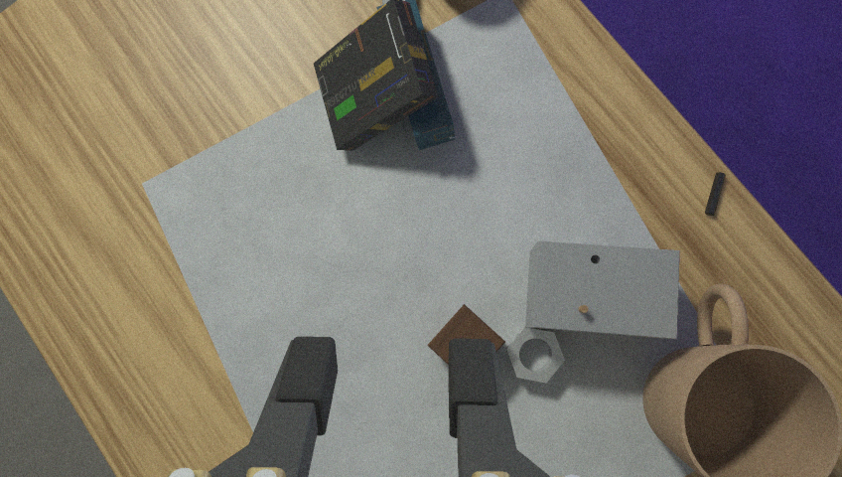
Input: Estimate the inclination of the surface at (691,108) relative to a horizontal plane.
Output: About 90 degrees
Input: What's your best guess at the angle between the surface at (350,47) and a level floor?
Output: About 38 degrees
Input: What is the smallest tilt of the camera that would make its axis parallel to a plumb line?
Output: About 9 degrees
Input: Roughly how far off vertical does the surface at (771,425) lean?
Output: About 3 degrees
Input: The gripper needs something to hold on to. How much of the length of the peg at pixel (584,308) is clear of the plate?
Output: About 0.4 inches
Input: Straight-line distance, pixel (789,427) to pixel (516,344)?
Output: About 7.5 inches
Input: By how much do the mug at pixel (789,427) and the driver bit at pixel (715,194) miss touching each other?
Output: About 2.8 inches
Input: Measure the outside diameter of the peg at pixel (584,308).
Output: About 0.2 inches
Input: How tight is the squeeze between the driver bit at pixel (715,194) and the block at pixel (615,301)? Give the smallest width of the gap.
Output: About 2.2 inches
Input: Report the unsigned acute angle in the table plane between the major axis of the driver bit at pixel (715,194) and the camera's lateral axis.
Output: About 72 degrees
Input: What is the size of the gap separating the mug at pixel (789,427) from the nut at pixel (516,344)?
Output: About 2.5 inches
